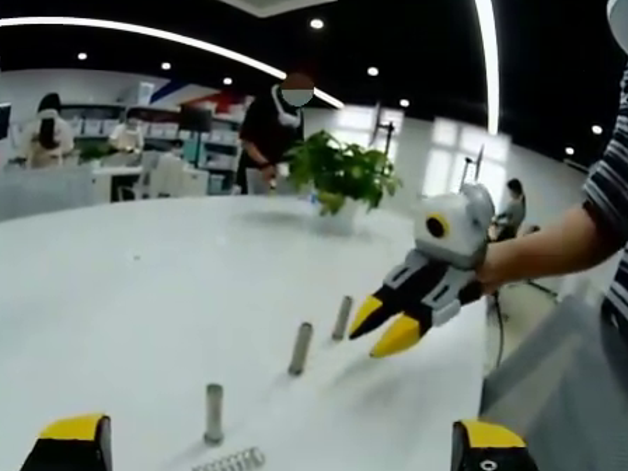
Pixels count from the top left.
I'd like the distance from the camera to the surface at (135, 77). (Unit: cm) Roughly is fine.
Close to 368 cm.
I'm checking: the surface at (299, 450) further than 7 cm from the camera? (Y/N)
Y
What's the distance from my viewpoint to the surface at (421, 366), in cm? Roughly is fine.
Estimated at 33 cm.
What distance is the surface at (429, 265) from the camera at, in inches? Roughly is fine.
It's 12 in away.
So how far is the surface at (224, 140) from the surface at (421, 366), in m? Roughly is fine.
The distance is about 5.37 m.
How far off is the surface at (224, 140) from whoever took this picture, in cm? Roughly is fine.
Maybe 505 cm.
